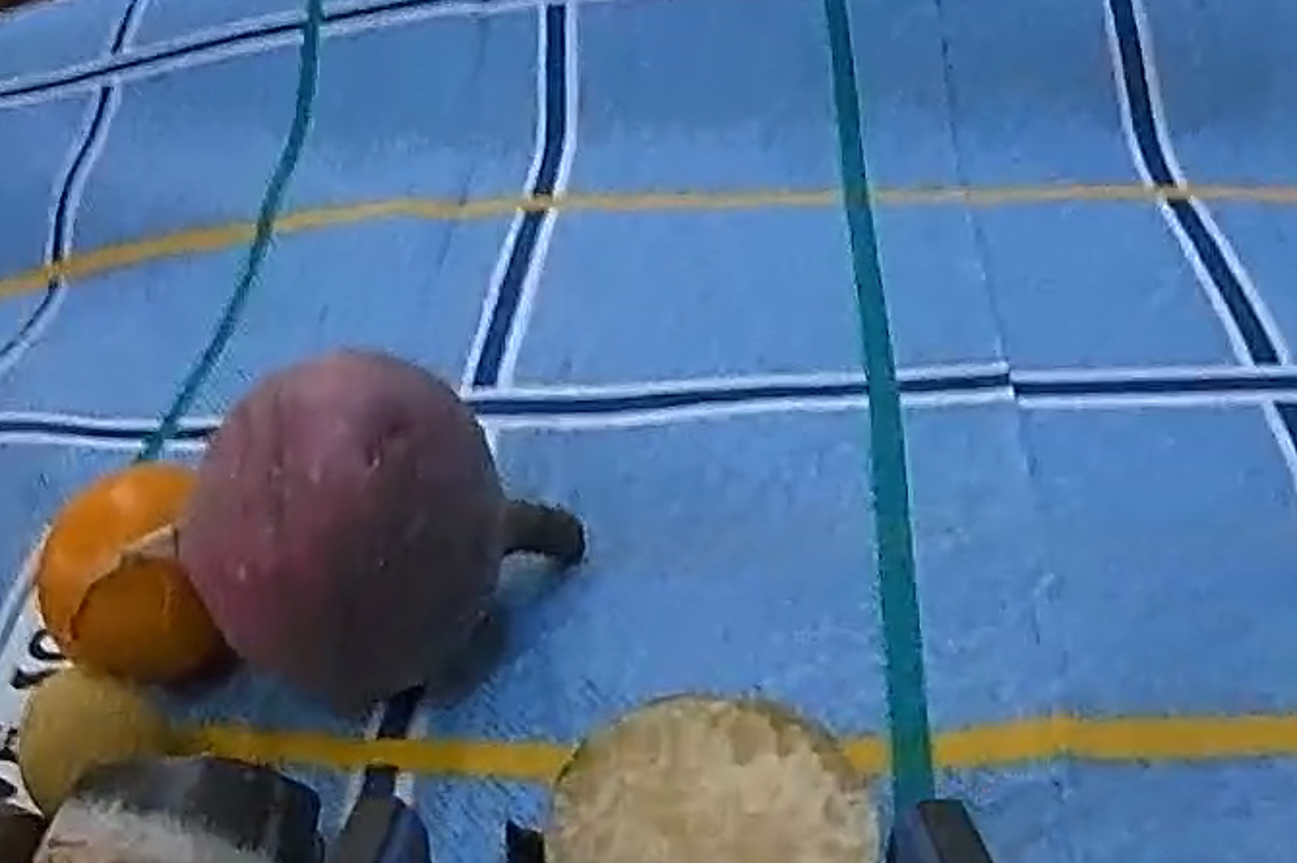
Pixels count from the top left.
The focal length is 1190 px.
In this image, is the purple fruit @ column 341, row 538 narrower than 0.89 in? -> no
Range to the orange @ column 126, row 608? Roughly is fine. -> around 7 in
How far away from the viewer does the purple fruit @ column 341, row 538 sit? Roughly is fine. -> around 6 in
